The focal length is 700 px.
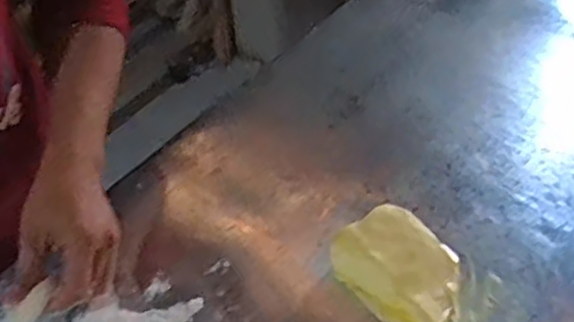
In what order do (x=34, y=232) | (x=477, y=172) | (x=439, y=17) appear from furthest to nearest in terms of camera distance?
1. (x=439, y=17)
2. (x=477, y=172)
3. (x=34, y=232)

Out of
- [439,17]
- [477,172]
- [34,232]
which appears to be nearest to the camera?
[34,232]

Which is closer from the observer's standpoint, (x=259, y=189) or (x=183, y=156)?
(x=259, y=189)

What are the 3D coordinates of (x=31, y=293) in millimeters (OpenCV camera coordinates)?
(-207, 107, 569)

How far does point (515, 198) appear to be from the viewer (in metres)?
0.70

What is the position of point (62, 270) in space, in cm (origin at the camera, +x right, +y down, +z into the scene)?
(-18.5, 9.0, 58.0)

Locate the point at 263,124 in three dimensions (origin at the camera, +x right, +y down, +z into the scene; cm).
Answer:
(-2.9, -4.4, 85.6)

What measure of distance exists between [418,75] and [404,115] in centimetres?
7.0

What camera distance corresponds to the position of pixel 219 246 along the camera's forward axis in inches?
27.14

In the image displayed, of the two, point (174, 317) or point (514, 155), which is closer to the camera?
point (174, 317)

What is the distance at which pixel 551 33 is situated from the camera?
91.9 centimetres

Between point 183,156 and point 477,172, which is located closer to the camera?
point 477,172

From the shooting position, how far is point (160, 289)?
0.66 metres

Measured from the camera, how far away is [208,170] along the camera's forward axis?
0.83 metres

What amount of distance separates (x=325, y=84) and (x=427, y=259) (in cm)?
31.0

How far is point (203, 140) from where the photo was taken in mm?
865

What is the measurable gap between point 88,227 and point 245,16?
1.70 m

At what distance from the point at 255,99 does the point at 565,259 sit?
1.372 ft

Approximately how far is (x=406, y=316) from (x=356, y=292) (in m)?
0.05

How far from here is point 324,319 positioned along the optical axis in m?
0.63

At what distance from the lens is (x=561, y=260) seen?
648 mm

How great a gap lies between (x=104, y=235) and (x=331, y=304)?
0.689 feet

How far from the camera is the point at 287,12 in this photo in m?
2.03
